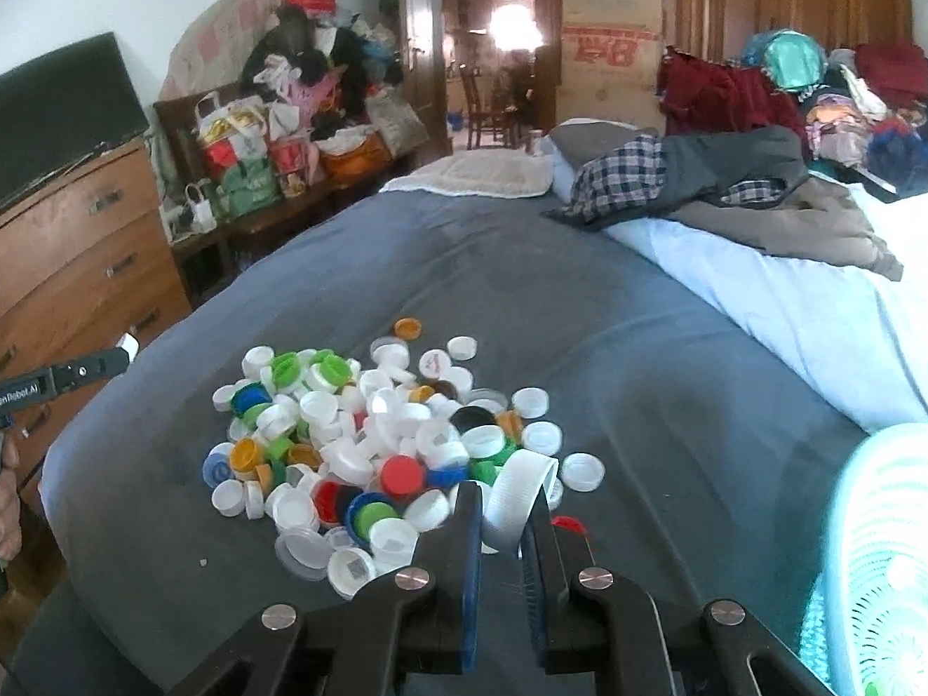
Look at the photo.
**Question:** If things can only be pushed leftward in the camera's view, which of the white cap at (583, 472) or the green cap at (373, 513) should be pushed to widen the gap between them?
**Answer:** the green cap

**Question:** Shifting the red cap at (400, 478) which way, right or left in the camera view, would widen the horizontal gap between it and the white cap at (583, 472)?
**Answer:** left

